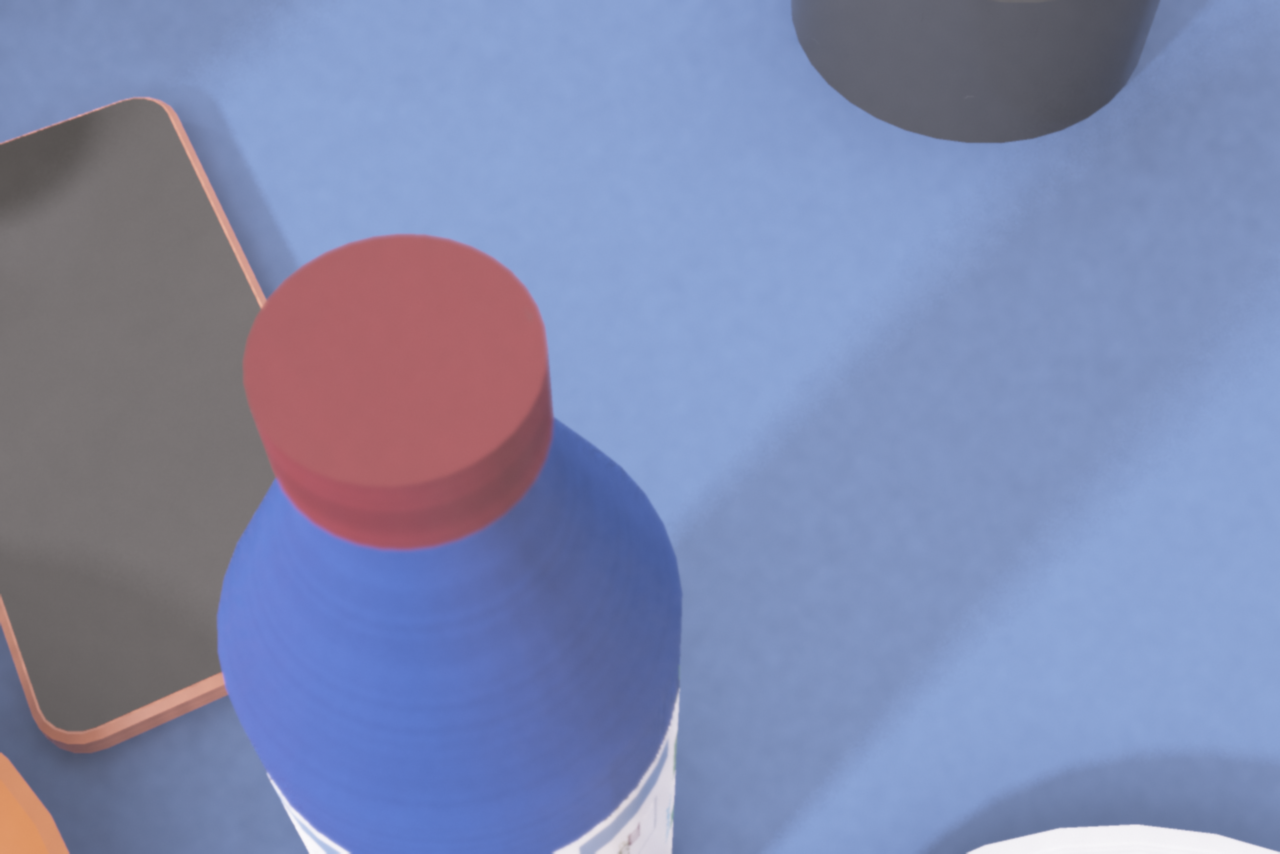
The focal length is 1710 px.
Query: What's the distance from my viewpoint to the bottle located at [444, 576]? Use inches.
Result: 7.1
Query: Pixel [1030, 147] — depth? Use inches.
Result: 16.8
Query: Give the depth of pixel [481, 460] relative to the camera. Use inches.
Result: 6.4
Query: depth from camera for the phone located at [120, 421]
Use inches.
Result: 14.7
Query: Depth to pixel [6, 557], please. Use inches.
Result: 14.1
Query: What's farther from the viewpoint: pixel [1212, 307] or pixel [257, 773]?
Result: pixel [1212, 307]
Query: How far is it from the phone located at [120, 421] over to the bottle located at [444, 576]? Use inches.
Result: 8.5
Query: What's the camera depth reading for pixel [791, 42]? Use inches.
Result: 17.5
